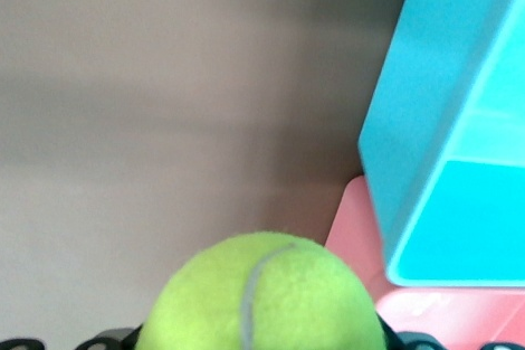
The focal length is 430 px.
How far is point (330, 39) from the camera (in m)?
0.234
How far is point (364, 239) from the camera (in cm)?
24.8
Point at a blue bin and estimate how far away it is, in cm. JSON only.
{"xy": [508, 143], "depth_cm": 29.7}
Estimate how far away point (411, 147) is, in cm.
19.0
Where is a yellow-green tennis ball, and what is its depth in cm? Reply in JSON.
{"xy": [265, 324], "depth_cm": 9.8}
